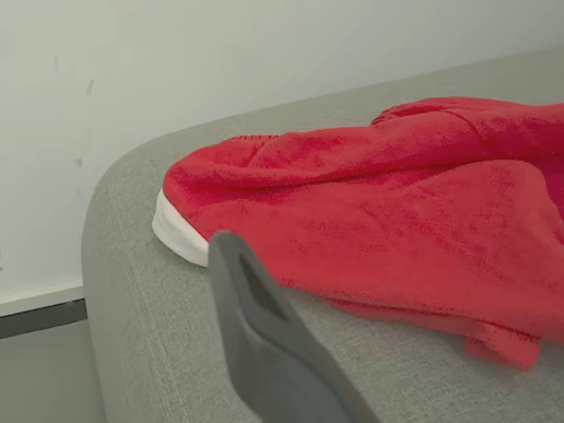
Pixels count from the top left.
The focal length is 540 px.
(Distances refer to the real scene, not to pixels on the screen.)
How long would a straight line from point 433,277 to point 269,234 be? 0.081 m
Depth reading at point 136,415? 0.298 m
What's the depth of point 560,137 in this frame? 0.309 m
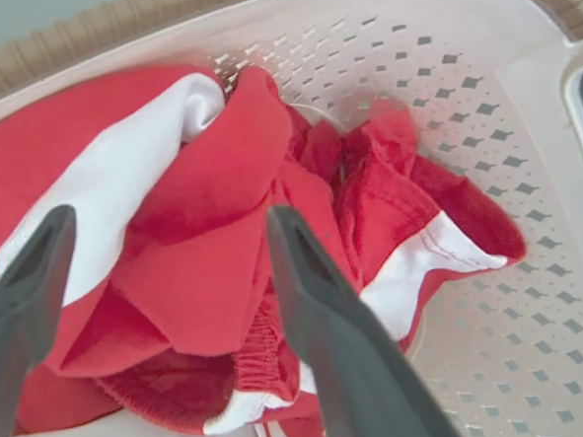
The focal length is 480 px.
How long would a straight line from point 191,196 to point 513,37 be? 0.134 m
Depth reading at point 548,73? 0.194 m
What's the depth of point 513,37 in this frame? 0.194 m
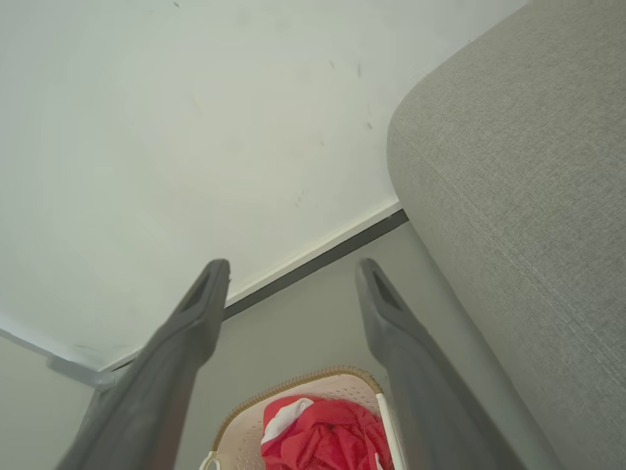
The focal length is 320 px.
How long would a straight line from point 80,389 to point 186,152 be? 0.818 m
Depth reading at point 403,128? 0.414 m
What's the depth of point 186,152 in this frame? 0.611 m
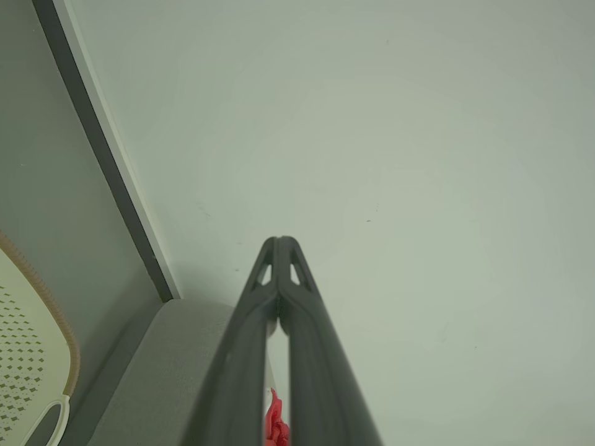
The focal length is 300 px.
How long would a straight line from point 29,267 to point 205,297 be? 0.519 m
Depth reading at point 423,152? 0.614 m
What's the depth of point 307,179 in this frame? 0.646 m
